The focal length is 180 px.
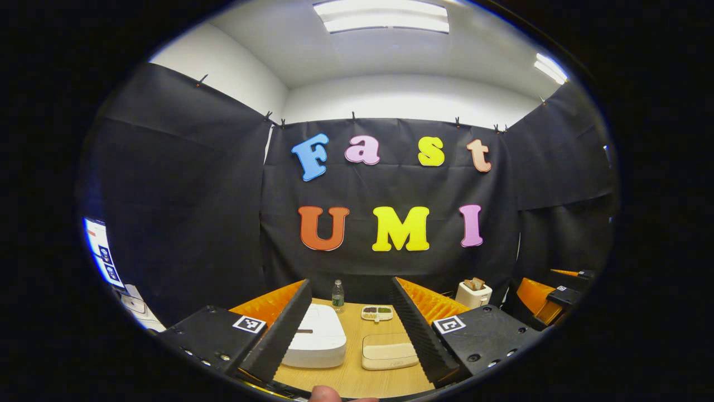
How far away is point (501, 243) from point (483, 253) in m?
0.139

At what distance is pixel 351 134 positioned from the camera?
110.6cm

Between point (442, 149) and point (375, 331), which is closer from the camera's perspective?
point (375, 331)

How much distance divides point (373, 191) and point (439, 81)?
6.346 ft

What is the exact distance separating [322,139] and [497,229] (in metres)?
1.309

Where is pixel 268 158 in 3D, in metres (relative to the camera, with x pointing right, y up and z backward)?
(-0.608, 0.351, -1.103)

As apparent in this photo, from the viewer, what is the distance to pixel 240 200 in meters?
0.876

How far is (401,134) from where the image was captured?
41.59 inches

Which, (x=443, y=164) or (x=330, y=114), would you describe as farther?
(x=330, y=114)

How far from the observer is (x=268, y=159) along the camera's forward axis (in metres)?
1.100

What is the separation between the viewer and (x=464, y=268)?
2.781 ft

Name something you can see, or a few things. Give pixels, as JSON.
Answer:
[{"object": "closed rice cooker", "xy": [314, 344]}, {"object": "counter", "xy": [351, 377]}]

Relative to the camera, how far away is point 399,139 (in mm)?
1055

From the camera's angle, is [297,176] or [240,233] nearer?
[240,233]

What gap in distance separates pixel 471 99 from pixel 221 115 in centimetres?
226.1

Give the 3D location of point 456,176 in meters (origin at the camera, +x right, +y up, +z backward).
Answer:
(0.621, 0.186, -0.969)

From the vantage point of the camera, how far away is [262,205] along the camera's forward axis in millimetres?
1041

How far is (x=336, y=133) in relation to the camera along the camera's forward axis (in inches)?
43.86
